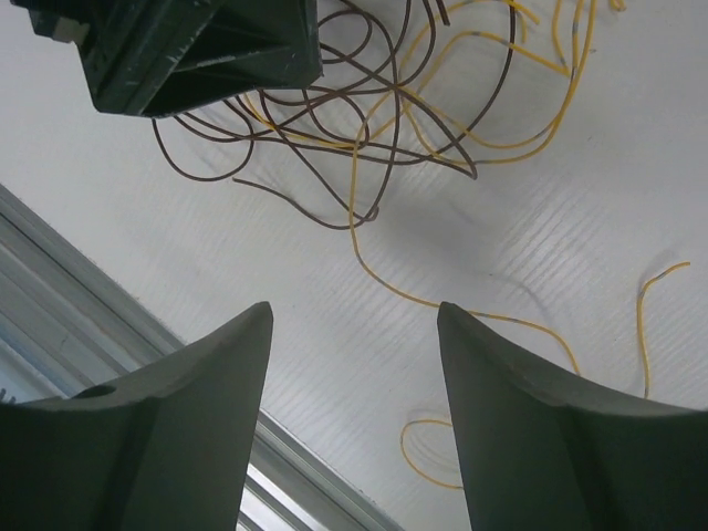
Operator: From where the camera is, is the spot at <219, 230> the more distant one compared to the spot at <187, 74>?
Robot: yes
Operator: Tell me the distance between the camera and the spot at <651, 170>. In cm, please.
Robot: 19.0
Operator: Estimate how far from the lens the spot at <315, 354> is. In cm, please.
Robot: 25.4
Operator: Tell me the distance between the camera and the spot at <322, 510>. In cm, please.
Robot: 28.1
Operator: Which has the larger distance to the camera, the spot at <354, 516> or the spot at <639, 228>?
Robot: spot at <354, 516>
Operator: How far is it from the spot at <651, 170> over to the spot at <639, 228>? In cm, please.
Robot: 2.6
